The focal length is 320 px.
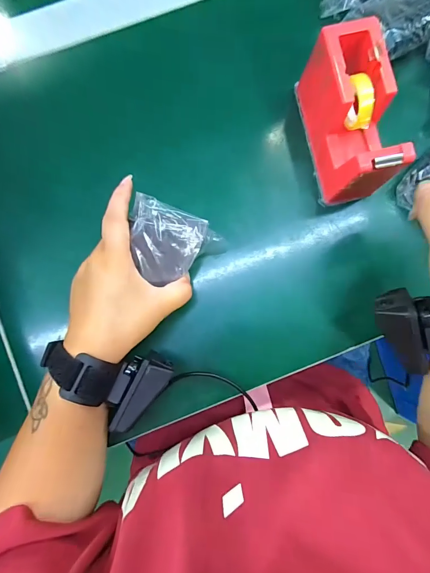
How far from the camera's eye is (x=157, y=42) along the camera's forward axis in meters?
0.378

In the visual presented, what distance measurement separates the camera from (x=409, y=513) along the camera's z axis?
17.6cm

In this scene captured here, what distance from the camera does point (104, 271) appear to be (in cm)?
23.5

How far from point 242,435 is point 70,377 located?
13.8 centimetres

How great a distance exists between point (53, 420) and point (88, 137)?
34.9 cm

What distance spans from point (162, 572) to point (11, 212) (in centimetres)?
36.4

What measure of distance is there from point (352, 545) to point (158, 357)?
0.195 metres

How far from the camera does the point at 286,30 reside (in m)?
0.343

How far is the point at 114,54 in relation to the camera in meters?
0.381

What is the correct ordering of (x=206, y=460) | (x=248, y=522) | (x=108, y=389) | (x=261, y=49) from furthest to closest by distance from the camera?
(x=261, y=49) > (x=108, y=389) > (x=206, y=460) > (x=248, y=522)

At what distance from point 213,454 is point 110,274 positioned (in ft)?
0.496

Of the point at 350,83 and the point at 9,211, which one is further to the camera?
the point at 9,211

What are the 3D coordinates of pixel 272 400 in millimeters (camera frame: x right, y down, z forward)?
(69, 135, 375)

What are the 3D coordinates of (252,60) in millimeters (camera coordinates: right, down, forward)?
(42, -257, 360)

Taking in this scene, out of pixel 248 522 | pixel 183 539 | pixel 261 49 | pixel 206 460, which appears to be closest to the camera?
pixel 183 539

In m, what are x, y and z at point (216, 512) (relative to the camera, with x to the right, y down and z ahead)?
(0.001, 0.141, 0.196)

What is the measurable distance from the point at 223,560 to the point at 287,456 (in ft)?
0.263

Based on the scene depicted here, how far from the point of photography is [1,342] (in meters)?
0.309

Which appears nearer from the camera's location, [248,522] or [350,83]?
[248,522]

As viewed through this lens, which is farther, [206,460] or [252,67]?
[252,67]

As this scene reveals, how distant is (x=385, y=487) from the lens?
193mm

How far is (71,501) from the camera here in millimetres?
251

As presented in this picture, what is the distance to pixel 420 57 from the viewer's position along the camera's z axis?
13.31 inches
